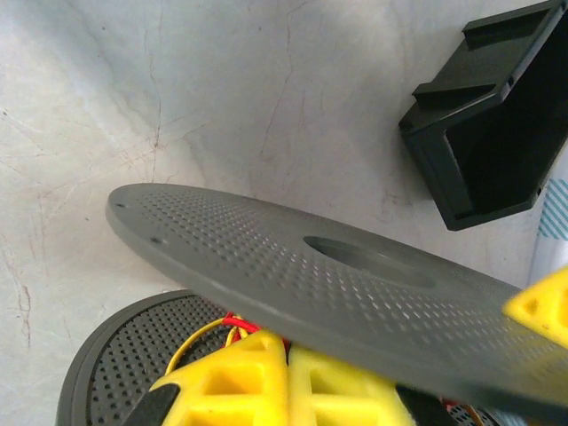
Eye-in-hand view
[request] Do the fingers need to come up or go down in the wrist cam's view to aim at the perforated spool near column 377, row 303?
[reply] up
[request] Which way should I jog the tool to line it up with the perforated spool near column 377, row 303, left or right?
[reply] right
